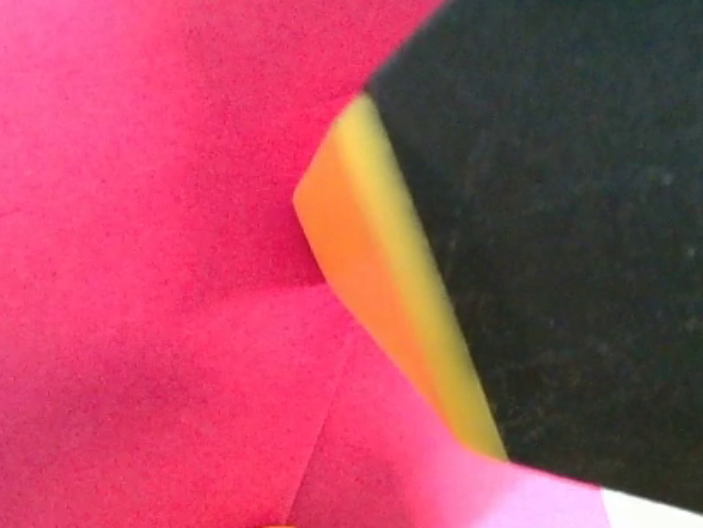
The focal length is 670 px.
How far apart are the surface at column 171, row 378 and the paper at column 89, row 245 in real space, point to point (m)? Approximately 0.018 meters.
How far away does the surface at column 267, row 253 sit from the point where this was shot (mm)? Maybe 88 millimeters.
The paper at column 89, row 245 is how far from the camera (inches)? About 3.1 inches from the camera.
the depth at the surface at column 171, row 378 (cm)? The surface at column 171, row 378 sits about 8.3 centimeters away.
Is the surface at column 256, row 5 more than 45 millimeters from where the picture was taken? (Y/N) Y
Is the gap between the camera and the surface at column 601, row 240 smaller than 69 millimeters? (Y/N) Y
